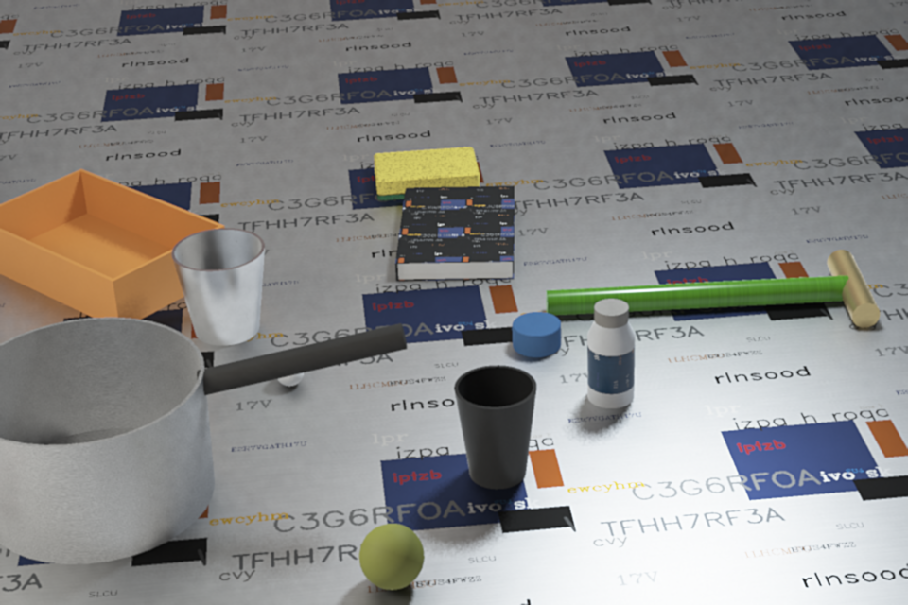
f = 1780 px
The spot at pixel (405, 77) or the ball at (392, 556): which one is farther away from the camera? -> The spot at pixel (405, 77).
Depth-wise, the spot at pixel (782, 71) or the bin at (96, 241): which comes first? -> The bin at (96, 241).
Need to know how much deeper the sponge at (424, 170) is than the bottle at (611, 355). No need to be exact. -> ~0.4 meters.
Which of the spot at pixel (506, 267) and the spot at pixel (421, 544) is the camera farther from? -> The spot at pixel (506, 267).
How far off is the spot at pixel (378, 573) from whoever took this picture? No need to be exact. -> ~1.4 meters.
